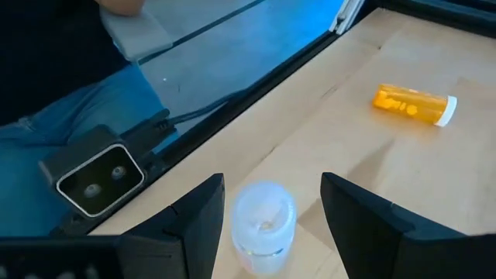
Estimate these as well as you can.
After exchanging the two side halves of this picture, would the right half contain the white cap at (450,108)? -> no
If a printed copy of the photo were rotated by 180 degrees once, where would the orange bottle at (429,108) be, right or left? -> left
